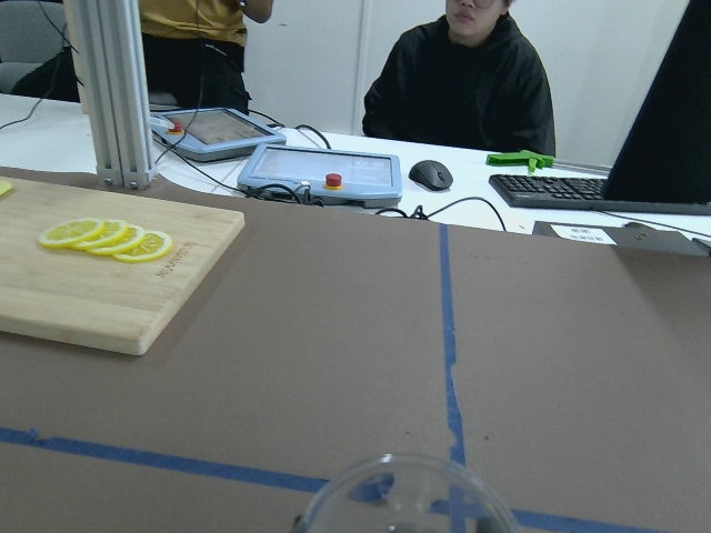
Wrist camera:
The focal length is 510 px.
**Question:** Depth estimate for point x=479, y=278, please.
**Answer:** Seen from the camera, point x=479, y=278 lies at a depth of 539 mm.

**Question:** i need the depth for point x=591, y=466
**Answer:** From the look of it, point x=591, y=466 is 340 mm from the camera.

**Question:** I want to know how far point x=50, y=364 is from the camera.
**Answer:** Measured from the camera, point x=50, y=364 is 375 mm away.

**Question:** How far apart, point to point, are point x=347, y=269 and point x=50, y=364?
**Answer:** The distance of point x=347, y=269 from point x=50, y=364 is about 273 mm.

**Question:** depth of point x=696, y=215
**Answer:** From the lens, point x=696, y=215 is about 1029 mm away.

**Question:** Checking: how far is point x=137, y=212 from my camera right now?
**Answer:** The distance from the camera to point x=137, y=212 is 557 mm.

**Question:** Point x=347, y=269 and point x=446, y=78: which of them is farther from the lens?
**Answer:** In this photo, of point x=347, y=269 and point x=446, y=78, the more distant one is point x=446, y=78.

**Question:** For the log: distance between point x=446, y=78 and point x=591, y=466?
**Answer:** Point x=591, y=466 lies at a distance from point x=446, y=78 of about 1345 mm.

